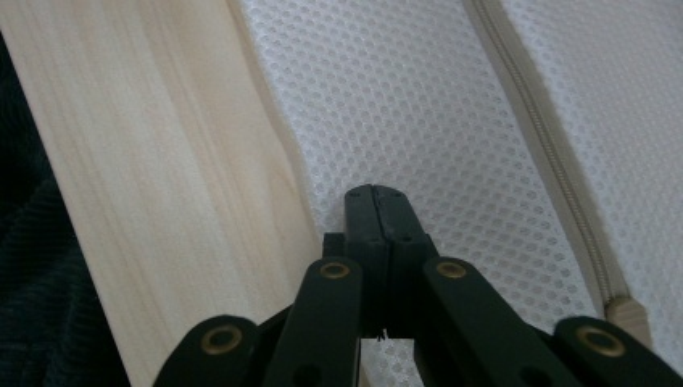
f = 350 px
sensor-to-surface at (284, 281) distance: 10.8 cm.
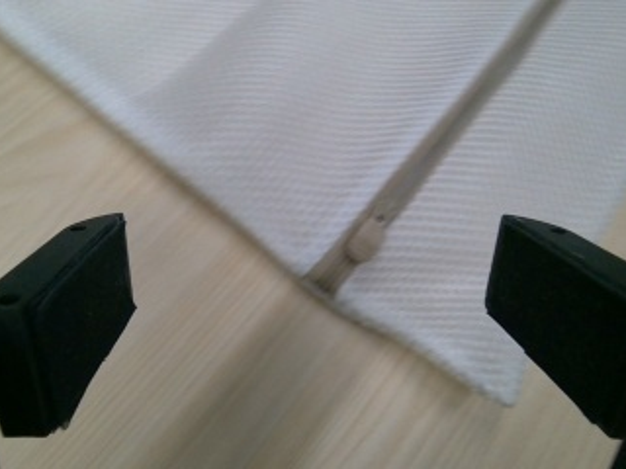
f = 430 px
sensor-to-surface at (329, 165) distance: 19.0 cm.
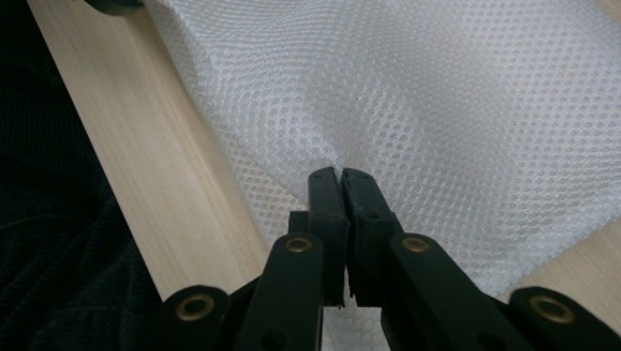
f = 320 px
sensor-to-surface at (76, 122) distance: 19.8 cm.
